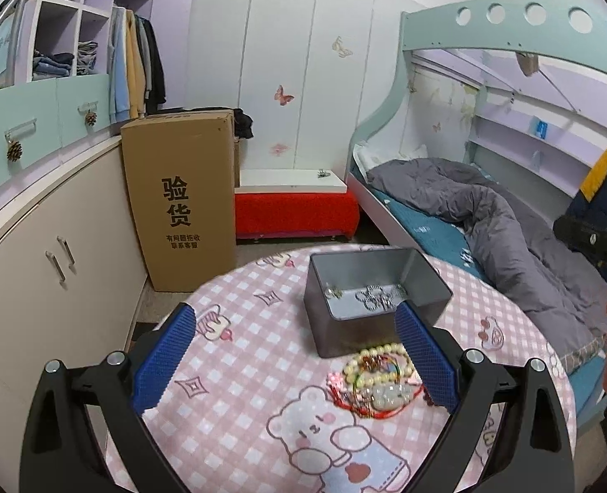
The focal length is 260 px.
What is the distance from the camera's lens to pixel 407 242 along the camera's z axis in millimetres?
1126

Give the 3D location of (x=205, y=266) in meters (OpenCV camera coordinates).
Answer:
(-0.454, 0.096, 1.143)

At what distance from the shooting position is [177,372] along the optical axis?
0.682ft

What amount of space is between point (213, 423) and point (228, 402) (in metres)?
0.027

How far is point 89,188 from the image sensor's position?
0.595 meters

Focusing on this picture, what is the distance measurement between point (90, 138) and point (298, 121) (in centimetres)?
122.7

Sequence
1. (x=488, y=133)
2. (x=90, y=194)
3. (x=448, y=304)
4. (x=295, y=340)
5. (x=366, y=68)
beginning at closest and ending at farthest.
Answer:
(x=295, y=340) → (x=448, y=304) → (x=90, y=194) → (x=366, y=68) → (x=488, y=133)

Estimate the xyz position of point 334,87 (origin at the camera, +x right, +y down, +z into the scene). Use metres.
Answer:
(0.208, -1.012, 1.422)

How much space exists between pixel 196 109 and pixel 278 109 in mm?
506

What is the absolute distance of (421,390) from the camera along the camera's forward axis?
21.3 centimetres

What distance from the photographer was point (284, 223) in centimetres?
150.5

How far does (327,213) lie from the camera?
1.531 metres

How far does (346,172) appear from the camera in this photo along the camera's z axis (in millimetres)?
1766

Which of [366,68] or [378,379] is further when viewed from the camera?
[366,68]

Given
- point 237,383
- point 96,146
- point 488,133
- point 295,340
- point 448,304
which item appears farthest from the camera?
point 488,133

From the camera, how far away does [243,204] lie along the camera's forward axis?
4.490 feet

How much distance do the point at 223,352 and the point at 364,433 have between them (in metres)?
0.158

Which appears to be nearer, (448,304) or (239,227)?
(448,304)

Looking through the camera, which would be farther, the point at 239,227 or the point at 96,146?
the point at 239,227

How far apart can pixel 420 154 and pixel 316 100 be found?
89.4 centimetres

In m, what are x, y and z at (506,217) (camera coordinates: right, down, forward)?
(0.849, -0.105, 0.825)

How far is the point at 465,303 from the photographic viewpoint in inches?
12.59

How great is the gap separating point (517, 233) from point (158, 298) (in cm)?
164.2
